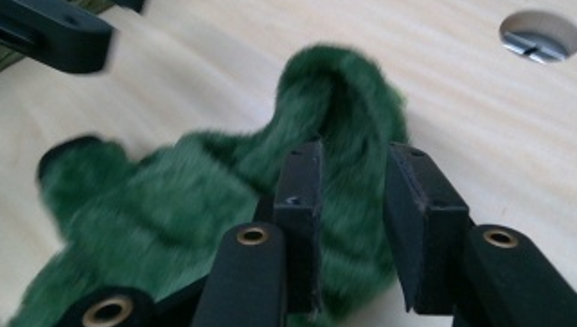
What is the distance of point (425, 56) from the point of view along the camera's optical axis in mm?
246

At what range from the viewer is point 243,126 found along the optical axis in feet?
0.79

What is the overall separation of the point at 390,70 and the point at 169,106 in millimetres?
146

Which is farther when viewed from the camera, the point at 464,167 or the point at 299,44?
the point at 299,44

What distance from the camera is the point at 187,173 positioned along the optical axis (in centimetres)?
17.5

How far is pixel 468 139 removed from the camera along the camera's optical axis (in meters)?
0.21

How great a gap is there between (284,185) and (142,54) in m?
0.26

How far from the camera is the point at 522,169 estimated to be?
7.69 inches

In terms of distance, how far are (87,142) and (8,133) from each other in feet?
0.39

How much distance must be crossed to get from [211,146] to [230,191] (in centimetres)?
3.4

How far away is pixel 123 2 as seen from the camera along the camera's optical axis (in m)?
0.16

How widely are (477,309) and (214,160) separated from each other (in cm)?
13.7

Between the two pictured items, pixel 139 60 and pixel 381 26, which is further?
pixel 139 60

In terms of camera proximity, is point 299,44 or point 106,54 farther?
point 299,44

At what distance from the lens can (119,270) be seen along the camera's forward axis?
154 millimetres

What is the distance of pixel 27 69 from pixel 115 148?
0.18 metres

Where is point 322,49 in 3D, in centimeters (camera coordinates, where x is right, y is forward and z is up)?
(1.5, 16.8, 5.0)

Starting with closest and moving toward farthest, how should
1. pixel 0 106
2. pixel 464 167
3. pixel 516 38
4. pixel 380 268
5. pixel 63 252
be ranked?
pixel 380 268, pixel 63 252, pixel 464 167, pixel 516 38, pixel 0 106

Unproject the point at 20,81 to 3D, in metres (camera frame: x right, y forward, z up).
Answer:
(-0.200, 0.302, 0.062)

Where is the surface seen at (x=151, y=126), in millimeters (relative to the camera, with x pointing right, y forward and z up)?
(-87, 255, 24)

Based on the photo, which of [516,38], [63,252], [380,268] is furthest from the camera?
[516,38]

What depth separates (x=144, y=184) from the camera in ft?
0.58

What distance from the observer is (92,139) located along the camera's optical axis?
202mm
